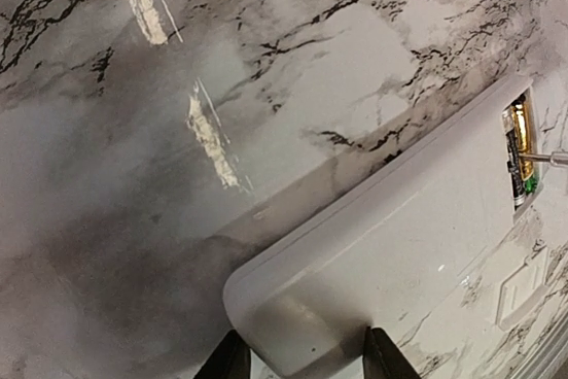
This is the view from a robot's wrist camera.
Do you need to move left to be aligned with the dark battery @ (507, 121)? Yes or no?
No
Distance of the dark battery @ (507, 121) from the lens, in mm?
106
